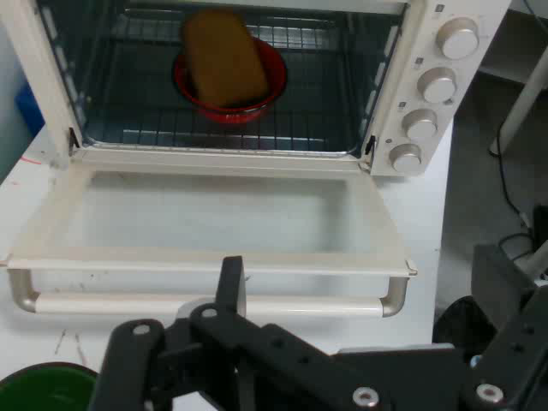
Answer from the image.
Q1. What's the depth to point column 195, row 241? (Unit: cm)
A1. 69.5 cm.

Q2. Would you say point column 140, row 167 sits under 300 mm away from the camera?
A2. No.

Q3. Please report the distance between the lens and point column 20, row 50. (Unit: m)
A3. 0.559 m.

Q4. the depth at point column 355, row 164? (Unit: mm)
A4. 715 mm.

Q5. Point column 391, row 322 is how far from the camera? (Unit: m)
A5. 0.620 m.

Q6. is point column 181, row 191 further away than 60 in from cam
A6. No.

